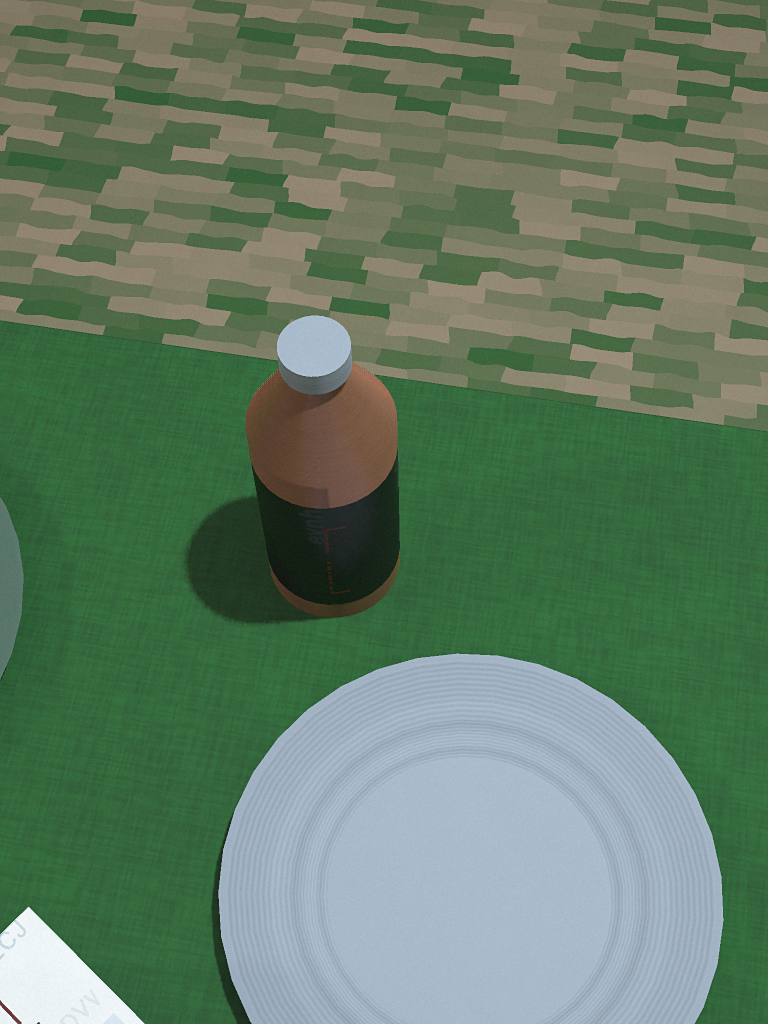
Guess how far the bottle at (326, 473) is from the lens. (Unit: mm) Tell me briefly. I'd say 660 mm.
If I'm looking through this camera, how far away is the plate at (469, 858) in mm? Tell me briefly. Maybe 713 mm.
Report the depth value at point (335, 529). (Unit: mm) Tell me briefly. It's 697 mm away.
Which is closer to where the photo was taken from, point (329, 734) or point (214, 209)? Tell me briefly. Point (329, 734), by the look of it.
So which is further, point (550, 688) or point (292, 312)? Tell me briefly. Point (292, 312) sits farther back.
how far away is point (594, 906) from the camera in this shot
(Unit: mm) Tell me briefly. Depth: 701 mm.
Does point (179, 876) lie beyond 1000 mm of the camera? nope
